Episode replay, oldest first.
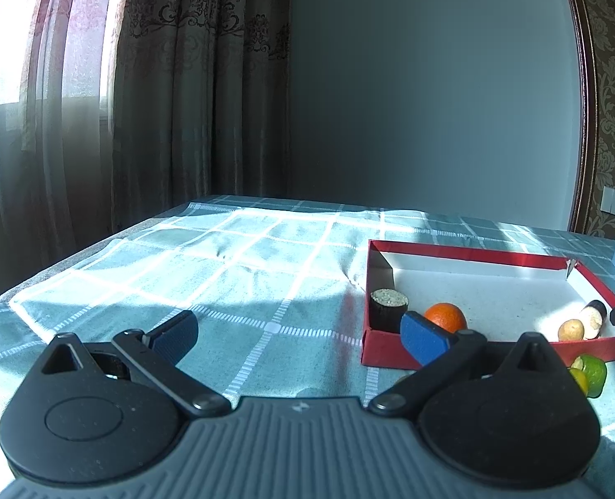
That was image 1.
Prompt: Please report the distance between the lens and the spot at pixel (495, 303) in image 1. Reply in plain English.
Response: I'd say 12 inches.

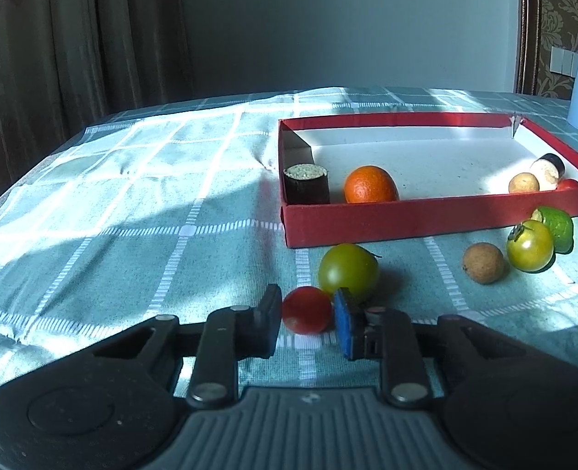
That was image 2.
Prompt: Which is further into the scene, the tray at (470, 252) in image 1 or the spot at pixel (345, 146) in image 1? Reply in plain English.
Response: My answer is the spot at pixel (345, 146) in image 1.

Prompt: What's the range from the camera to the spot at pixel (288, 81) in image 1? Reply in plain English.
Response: Close to 49 inches.

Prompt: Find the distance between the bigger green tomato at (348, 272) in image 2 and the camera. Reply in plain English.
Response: I'd estimate 7 inches.

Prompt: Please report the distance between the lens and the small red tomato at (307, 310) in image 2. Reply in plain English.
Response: It's 6 inches away.

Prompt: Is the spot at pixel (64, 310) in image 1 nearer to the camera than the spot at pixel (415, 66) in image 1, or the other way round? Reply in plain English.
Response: The nearer one is the spot at pixel (64, 310) in image 1.

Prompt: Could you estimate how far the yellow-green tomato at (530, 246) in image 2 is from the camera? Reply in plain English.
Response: It's 7 inches away.

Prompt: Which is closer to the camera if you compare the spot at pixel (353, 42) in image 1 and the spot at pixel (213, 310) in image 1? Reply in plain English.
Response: That's the spot at pixel (213, 310) in image 1.

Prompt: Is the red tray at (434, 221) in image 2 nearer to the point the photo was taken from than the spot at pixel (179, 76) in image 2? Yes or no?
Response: Yes.

